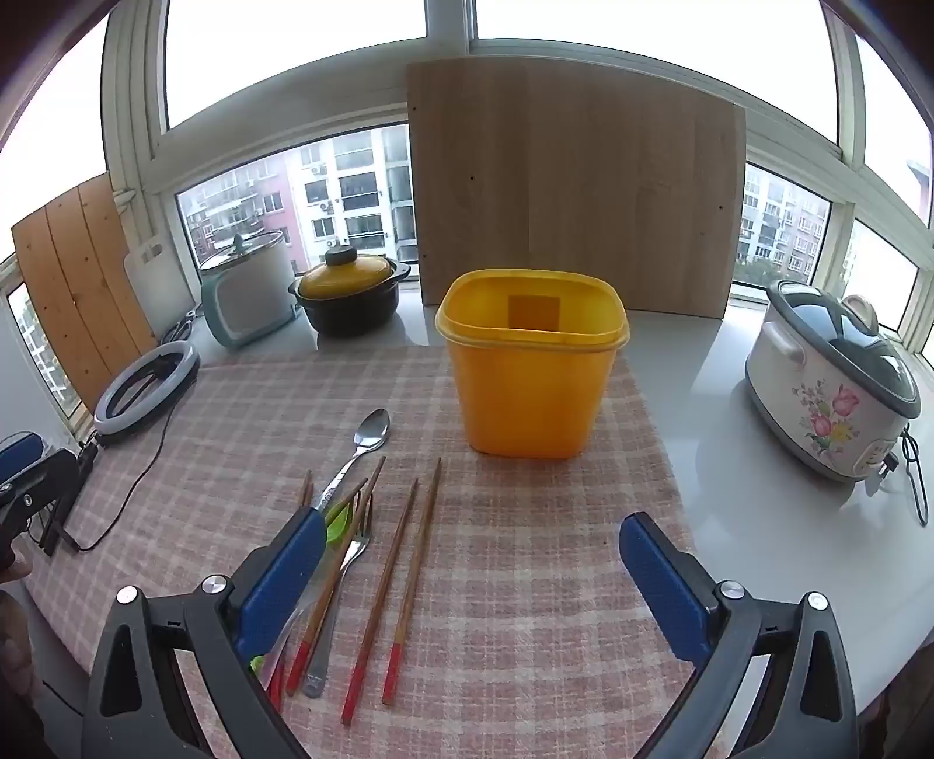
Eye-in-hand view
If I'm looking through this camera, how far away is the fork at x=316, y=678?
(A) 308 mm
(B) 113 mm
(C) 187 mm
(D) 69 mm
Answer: (C) 187 mm
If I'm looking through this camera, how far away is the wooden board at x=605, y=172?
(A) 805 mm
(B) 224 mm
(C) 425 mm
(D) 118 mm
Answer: (C) 425 mm
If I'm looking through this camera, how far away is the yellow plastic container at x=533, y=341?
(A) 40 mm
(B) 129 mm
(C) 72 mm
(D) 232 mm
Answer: (D) 232 mm
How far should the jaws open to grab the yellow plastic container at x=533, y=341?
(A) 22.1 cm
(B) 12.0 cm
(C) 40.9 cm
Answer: (B) 12.0 cm
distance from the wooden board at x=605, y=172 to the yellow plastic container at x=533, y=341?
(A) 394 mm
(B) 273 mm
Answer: (A) 394 mm
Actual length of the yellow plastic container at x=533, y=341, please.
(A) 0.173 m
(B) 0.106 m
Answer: (A) 0.173 m
